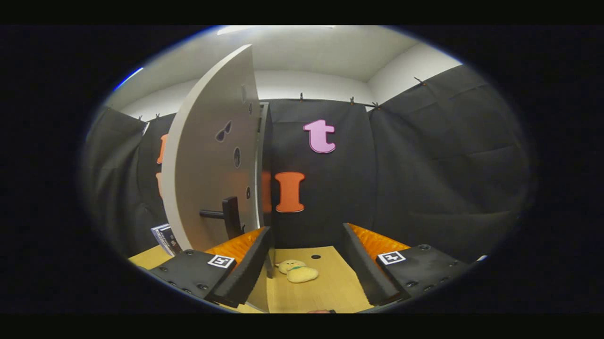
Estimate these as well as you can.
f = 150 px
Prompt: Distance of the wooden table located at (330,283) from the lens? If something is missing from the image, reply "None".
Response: 22.5 inches

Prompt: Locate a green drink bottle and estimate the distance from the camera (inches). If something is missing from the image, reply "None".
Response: None

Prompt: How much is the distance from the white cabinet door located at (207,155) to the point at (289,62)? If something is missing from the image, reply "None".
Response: 101.0 inches

